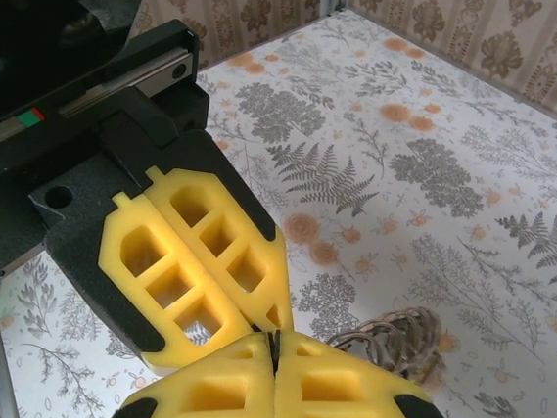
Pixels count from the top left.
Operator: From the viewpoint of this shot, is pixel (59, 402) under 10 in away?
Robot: no
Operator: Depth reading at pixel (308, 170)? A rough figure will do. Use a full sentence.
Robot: The estimated depth of pixel (308, 170) from the camera is 19 in.
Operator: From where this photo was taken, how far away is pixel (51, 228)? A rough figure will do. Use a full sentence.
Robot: Pixel (51, 228) sits 3 in from the camera.
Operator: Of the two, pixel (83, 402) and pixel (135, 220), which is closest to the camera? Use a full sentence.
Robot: Comparing pixel (83, 402) and pixel (135, 220), the smaller distance from the camera belongs to pixel (135, 220).
